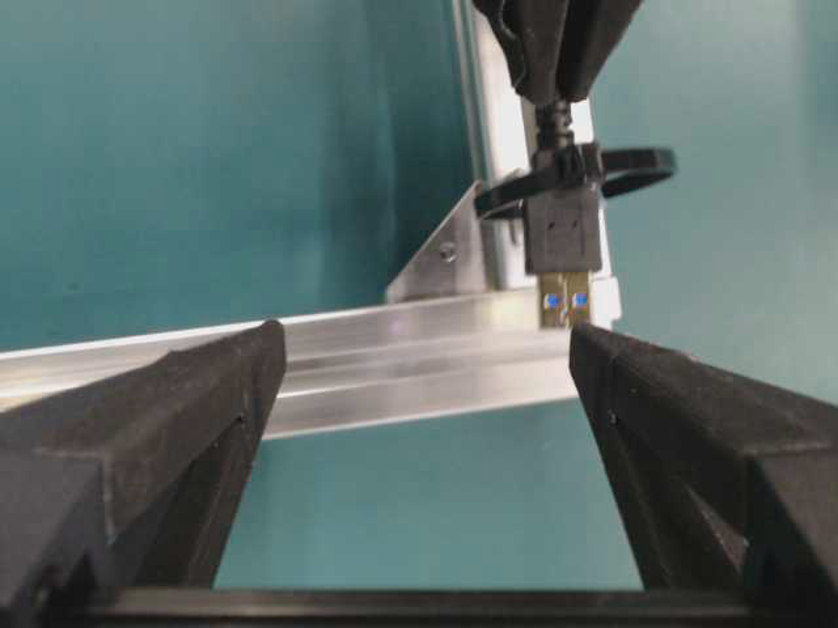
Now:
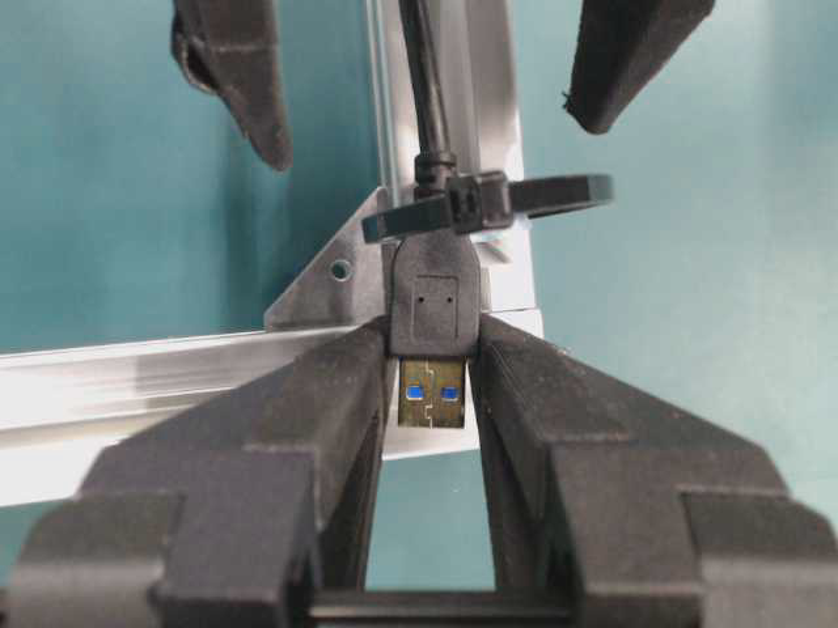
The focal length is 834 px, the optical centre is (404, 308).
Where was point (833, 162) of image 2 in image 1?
out of view
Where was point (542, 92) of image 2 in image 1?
[606, 96]
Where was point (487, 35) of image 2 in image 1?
hidden
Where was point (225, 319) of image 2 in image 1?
[346, 302]
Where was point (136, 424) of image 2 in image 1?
hidden
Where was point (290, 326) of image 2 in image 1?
[408, 299]
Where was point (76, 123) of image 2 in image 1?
[217, 143]
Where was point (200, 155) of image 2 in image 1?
[320, 164]
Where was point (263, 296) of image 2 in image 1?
[377, 281]
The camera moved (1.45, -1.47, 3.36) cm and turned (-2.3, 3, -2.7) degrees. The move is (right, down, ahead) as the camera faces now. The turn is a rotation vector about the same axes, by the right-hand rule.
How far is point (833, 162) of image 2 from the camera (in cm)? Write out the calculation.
In image 1: out of view, so can't triangulate
Depth by eye ≈ 22.5 cm
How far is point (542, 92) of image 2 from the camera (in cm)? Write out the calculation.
In image 1: (606, 96)
Lens distortion: small
Without the rotation = (606, 96) rotated by (2.3, -3, 2.7) degrees = (573, 71)
Parallax in x = 573 - 542 = 31 px
Pixels from centre = 573 - 404 = 169 px
Depth = (focal length * move right - pixels from centre * move ahead) / parallax = (834 * 1.45 - 169 * 3.36) / 31 = (1209.3 - 567.84) / 31 = 641.46 / 31 = 20.7 cm
